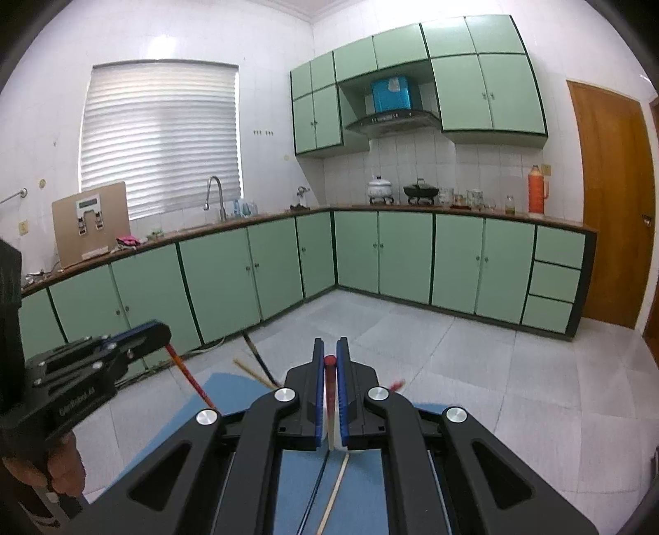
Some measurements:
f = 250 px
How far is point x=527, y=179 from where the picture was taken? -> approx. 1.44m
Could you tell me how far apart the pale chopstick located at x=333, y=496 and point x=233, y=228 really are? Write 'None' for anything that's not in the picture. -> approx. 1.52m
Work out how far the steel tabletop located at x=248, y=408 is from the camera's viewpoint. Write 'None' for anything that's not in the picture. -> None
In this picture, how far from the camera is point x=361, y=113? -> approx. 2.11m
